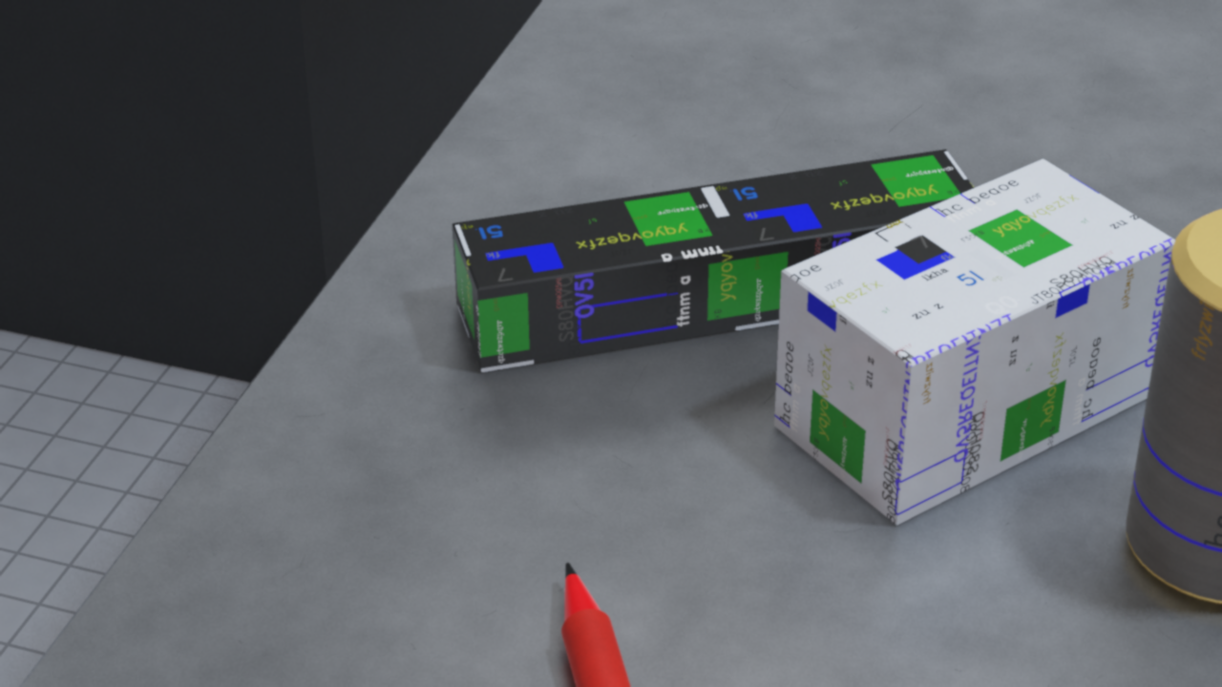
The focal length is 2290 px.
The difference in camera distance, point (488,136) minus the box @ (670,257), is 14.5cm.
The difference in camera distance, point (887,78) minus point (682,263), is 18.2cm.
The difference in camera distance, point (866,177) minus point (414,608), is 13.9cm.
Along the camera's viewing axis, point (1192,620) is 75.8cm out.
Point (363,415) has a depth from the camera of 84.8cm.
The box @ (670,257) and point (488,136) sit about 17.4cm from each other.
